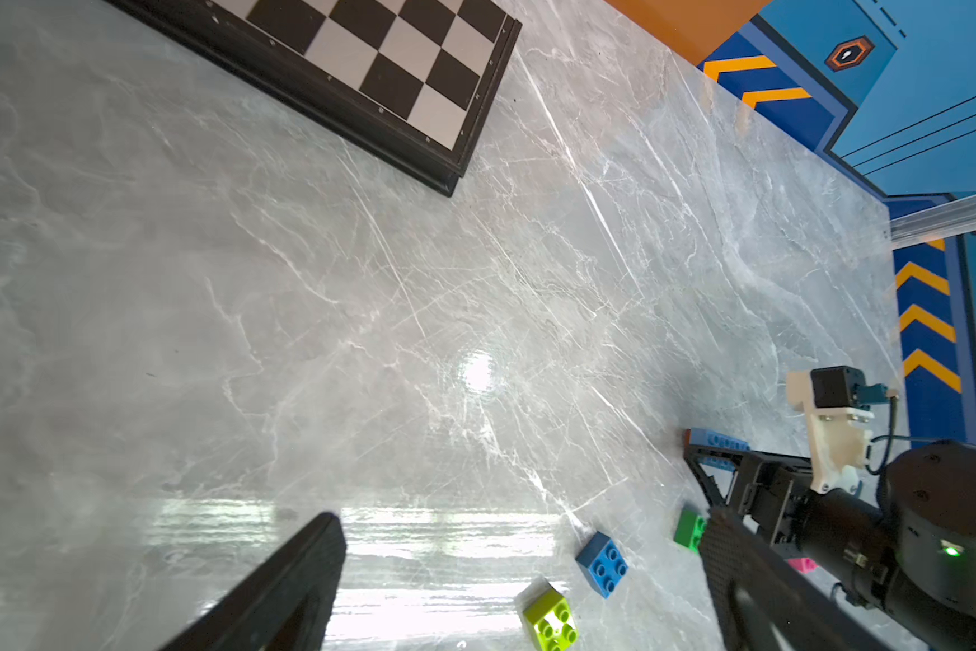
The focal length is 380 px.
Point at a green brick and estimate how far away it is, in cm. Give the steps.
Position in the image: (550, 619)
Endpoints: (533, 634), (571, 615)
Apparent size = √((571 - 533)² + (634 - 615)²) = 42 px
Actual size ≈ 3.2 cm
Depth = focal length · actual size / apparent size = 380 · 3.2 / 42 = 29.0 cm
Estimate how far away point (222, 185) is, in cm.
25.0
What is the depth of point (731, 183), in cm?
50.7
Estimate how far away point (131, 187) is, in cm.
22.9
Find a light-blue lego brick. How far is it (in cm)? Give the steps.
Position in the image: (602, 563)
Endpoints: (588, 579), (618, 549)
Apparent size = √((618 - 588)² + (579 - 549)²) = 42 px
Actual size ≈ 3.5 cm
Depth = focal length · actual size / apparent size = 380 · 3.5 / 42 = 31.7 cm
